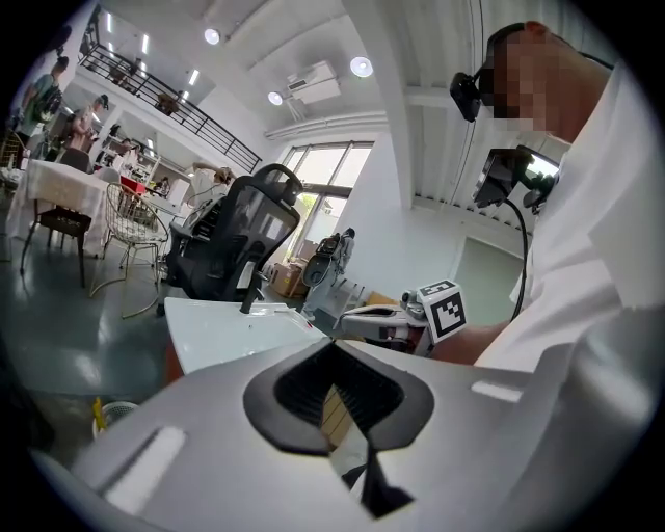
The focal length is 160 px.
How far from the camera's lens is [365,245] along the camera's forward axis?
2981 mm

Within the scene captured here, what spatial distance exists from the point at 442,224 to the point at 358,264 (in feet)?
5.615

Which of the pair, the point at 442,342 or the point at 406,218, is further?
the point at 406,218

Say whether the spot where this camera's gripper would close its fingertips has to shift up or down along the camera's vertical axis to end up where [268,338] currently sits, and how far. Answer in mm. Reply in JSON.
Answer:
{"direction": "down", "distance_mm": 231}

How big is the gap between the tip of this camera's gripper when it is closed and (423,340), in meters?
0.165

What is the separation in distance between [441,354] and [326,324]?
220.6 cm

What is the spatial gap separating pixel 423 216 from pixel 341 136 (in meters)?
3.705

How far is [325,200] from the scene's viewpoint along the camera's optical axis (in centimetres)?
407.3

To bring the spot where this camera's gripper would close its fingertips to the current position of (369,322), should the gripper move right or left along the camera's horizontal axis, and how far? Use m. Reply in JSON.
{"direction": "right", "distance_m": 0.050}

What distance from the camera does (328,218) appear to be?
3.868 meters

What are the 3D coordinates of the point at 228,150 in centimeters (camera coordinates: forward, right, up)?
(418.2, -365.7, 400.6)

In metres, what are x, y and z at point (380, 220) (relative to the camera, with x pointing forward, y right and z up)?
(2.953, 0.959, 0.849)

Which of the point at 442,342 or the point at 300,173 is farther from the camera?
the point at 300,173

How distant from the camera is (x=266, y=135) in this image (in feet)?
16.584

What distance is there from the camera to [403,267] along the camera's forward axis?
8.526 ft

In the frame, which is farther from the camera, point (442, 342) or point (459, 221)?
point (459, 221)

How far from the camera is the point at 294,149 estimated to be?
210.25 inches

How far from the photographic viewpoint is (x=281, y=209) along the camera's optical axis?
2.741ft

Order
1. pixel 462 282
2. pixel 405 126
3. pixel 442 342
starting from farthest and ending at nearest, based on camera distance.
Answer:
pixel 462 282 → pixel 405 126 → pixel 442 342

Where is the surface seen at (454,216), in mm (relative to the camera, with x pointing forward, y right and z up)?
(2296, 2164, 835)

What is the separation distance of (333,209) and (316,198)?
66.7 centimetres

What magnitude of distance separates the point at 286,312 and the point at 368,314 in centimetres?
67.4

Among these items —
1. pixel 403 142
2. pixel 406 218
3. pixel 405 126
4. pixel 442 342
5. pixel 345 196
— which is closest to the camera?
pixel 442 342

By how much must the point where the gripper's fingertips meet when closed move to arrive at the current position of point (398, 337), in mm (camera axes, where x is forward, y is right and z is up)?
(110, 95, -61)

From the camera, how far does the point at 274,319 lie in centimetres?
70.5

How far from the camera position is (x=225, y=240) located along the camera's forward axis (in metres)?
0.682

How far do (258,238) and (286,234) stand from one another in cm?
21.0
